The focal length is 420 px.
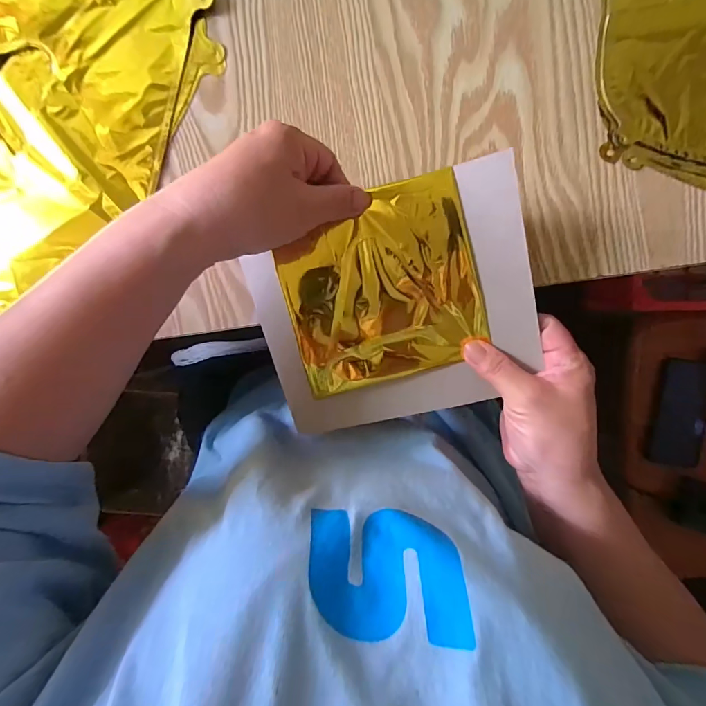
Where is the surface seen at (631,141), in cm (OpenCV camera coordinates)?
(20.5, -15.6, 30.6)

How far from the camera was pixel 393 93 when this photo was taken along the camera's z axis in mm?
309

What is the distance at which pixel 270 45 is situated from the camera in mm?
310

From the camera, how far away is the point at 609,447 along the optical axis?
2.280 feet

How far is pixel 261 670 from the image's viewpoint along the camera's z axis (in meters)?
0.162

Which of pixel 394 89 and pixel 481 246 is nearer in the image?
pixel 481 246

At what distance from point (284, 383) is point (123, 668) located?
188mm

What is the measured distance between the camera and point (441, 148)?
12.27 inches

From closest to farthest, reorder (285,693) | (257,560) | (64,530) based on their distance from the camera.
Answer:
(285,693) < (257,560) < (64,530)

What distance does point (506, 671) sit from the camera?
170 mm

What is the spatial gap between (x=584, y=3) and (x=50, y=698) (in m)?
0.506

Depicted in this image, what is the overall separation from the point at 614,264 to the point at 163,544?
36.9cm

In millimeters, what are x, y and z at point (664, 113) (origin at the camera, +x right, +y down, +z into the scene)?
(225, -173, 300)

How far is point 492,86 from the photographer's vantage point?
1.009 ft

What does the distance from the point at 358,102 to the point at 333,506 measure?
28.5cm

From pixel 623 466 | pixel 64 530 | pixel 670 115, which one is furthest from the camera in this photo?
pixel 623 466

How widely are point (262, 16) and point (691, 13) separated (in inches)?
12.08

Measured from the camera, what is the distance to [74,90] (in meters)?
0.313

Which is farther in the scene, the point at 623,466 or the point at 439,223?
the point at 623,466

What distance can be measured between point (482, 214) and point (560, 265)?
0.296ft

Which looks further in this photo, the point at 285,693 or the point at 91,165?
the point at 91,165

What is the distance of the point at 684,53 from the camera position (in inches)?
11.61

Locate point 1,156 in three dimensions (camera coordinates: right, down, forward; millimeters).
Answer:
(-266, -149, 314)
